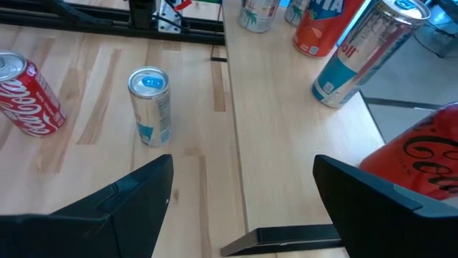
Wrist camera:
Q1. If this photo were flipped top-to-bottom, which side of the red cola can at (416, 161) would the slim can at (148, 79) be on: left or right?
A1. left

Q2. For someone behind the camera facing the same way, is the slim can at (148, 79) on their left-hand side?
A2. yes

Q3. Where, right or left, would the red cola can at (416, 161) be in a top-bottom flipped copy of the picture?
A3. right

